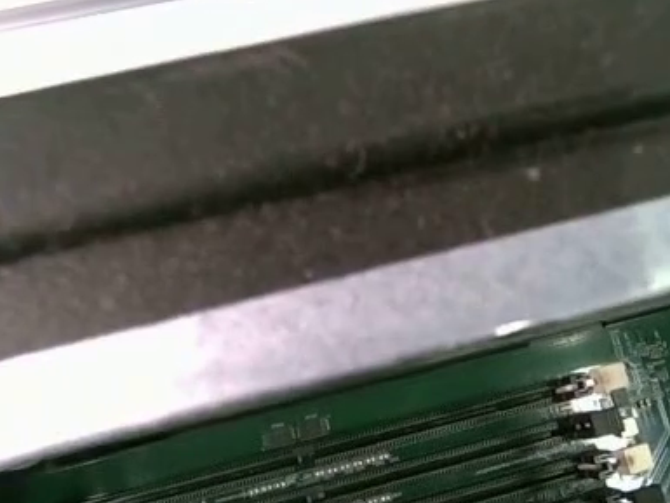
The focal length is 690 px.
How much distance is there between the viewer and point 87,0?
0.239m

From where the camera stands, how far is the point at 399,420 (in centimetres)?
17.7

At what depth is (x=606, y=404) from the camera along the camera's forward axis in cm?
17.1

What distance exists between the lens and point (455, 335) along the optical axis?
1.39 inches

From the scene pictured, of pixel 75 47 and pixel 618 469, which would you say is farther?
pixel 75 47

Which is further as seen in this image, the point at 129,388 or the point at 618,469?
the point at 618,469

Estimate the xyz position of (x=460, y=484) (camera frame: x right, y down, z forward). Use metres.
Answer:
(0.032, 0.060, 0.172)

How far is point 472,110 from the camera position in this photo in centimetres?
3.7

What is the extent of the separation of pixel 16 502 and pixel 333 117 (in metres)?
0.175

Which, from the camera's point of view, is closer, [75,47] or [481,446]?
[481,446]

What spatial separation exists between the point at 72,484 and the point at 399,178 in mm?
167

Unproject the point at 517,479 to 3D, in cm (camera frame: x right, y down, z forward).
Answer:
(4.7, 5.9, 17.1)

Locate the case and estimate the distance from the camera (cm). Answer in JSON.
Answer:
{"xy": [371, 138], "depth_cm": 3.6}

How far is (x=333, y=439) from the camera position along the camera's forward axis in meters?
0.177

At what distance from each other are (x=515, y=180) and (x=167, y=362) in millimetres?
21

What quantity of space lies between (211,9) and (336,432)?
5.74 inches

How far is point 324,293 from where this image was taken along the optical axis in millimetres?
36

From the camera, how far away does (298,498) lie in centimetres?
17.3
